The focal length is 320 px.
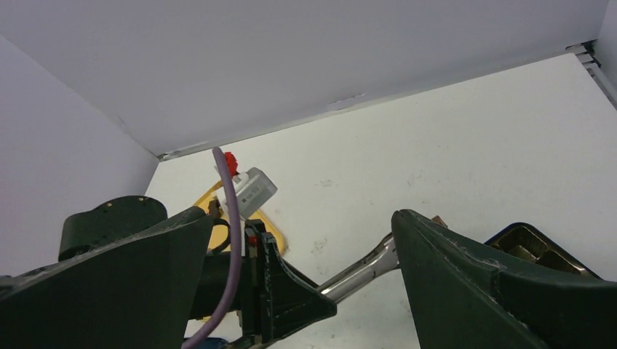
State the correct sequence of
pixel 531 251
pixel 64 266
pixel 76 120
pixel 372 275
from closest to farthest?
pixel 64 266 < pixel 372 275 < pixel 531 251 < pixel 76 120

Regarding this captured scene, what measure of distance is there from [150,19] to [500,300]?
79.9cm

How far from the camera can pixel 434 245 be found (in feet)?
0.34

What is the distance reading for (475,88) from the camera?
662 millimetres

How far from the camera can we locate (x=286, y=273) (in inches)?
11.50

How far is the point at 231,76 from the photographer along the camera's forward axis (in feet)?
2.56

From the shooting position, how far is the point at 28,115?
2.445 feet

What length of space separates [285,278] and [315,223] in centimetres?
33.8

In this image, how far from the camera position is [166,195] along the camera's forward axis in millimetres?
909

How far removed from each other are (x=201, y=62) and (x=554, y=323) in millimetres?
814

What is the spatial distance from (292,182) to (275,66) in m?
0.28

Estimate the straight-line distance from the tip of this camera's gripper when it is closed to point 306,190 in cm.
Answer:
54.0

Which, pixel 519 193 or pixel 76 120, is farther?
pixel 76 120

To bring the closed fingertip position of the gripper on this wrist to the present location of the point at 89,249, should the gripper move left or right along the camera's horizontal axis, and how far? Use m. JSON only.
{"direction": "left", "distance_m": 0.138}

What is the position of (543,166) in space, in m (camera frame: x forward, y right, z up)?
(0.505, 0.384, 0.012)

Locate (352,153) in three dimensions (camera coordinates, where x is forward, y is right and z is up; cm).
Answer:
(69.8, 10.2, 4.7)

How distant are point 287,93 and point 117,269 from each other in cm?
76.8

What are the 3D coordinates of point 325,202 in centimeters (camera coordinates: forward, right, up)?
(64.7, 3.9, -5.8)

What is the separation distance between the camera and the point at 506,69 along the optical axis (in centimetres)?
67.6

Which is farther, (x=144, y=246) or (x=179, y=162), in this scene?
(x=179, y=162)

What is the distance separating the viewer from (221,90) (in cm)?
82.0

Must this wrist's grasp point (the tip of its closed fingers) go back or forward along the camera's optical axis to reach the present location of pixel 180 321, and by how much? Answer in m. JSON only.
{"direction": "back", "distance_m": 0.034}

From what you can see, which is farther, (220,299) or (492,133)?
(492,133)

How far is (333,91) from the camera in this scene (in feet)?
2.60

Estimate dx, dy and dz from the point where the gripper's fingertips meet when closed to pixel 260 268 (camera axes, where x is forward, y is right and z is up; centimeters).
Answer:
(13.2, -3.8, -6.6)

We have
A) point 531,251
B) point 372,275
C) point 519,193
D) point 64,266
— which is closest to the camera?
point 64,266

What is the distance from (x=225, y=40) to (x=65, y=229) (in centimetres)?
58.9
